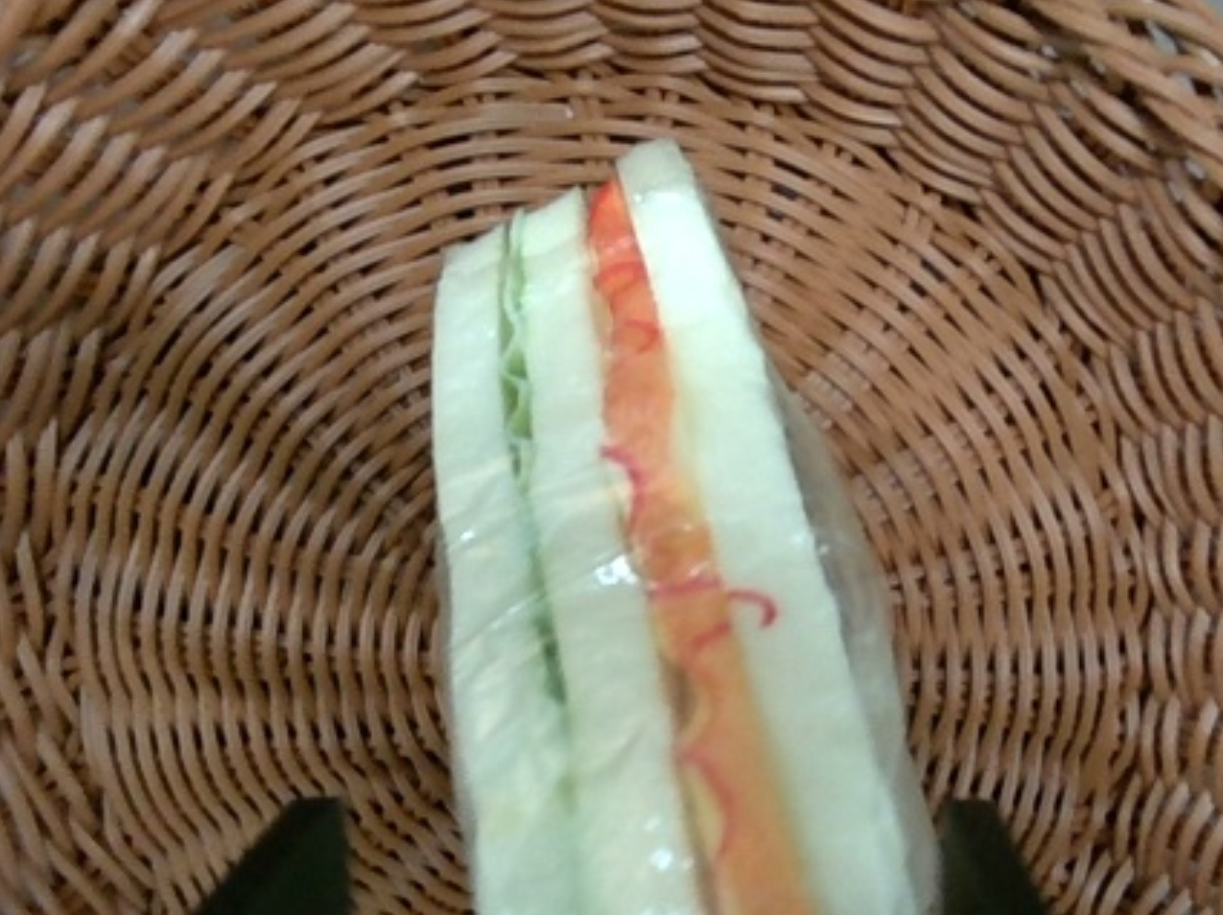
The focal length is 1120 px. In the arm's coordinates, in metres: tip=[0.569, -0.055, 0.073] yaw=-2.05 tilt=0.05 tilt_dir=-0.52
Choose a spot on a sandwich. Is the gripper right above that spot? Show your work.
Sandwich: at (657, 715)
Where the gripper would land: (653, 829)
Gap right in the image ~ 0.004 m
Gap up in the image ~ 0.029 m
Image right, in the arm's axes = (cos(yaw), sin(yaw)) = (cos(-2.05), sin(-2.05)) = (-0.461, -0.887)
Image up, in the arm's axes = (-sin(yaw), cos(yaw)) = (0.887, -0.461)
Move = gap right * image right + gap up * image up = 0.004 * (-0.461, -0.887) + 0.029 * (0.887, -0.461) = (0.024, -0.017) m
New position = tip + move = (0.569, -0.055) + (0.024, -0.017) = (0.593, -0.072) m
Distance to move = sqrt(0.024**2 + (-0.017)**2) = 0.029 m
Lined up (within 0.02 m)? 0.029 >= 0.02, so no
